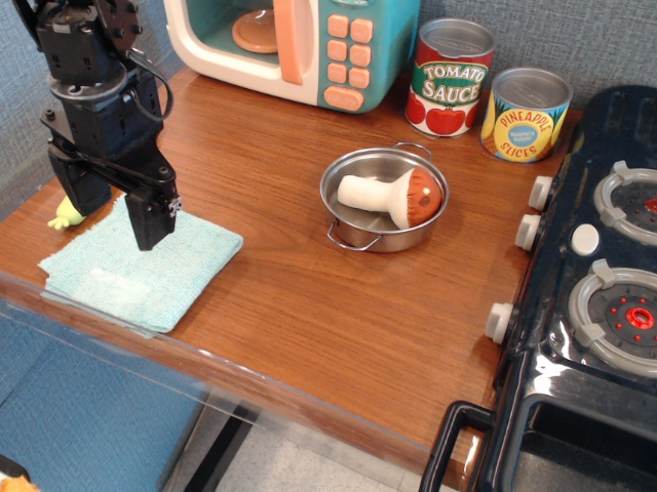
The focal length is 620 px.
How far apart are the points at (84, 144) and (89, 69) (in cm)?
5.4
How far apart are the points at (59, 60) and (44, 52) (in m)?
0.018
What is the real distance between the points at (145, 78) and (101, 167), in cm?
6.4
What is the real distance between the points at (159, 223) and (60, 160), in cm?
7.0
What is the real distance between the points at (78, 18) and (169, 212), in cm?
11.3
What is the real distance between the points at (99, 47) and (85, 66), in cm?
1.3
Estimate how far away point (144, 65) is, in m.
0.345
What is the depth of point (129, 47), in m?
0.330
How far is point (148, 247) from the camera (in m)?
0.389
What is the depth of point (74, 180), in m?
0.392
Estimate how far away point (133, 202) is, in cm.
35.9
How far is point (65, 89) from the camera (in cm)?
32.2
